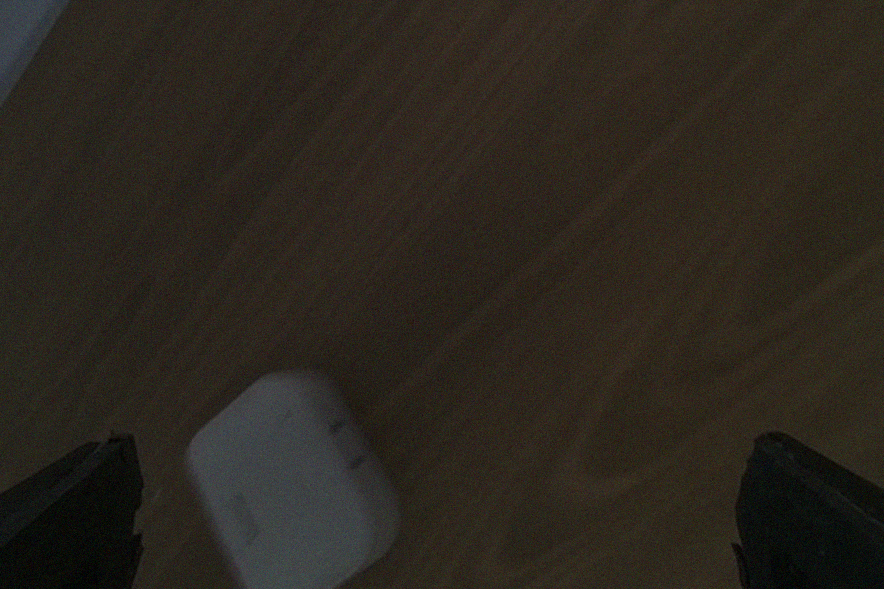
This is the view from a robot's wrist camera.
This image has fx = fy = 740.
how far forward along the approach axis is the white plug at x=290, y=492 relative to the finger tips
Roughly 9.3 centimeters ahead of the tips.

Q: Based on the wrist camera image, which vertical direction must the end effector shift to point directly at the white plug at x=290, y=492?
In the picture, down.

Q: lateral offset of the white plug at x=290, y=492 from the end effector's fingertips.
It's 4.3 centimeters to the left.

